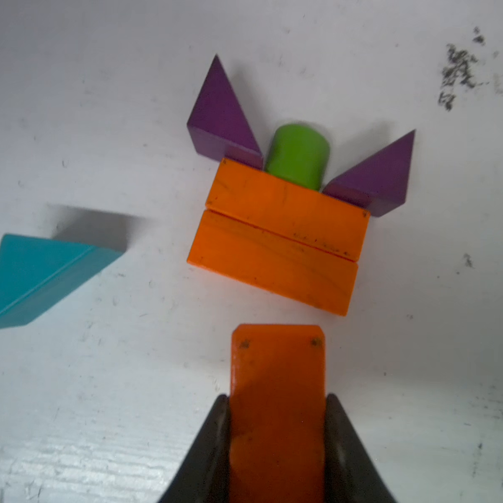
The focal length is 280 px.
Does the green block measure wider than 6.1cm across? no
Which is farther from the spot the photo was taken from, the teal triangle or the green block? the green block
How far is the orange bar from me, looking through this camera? 8.5cm
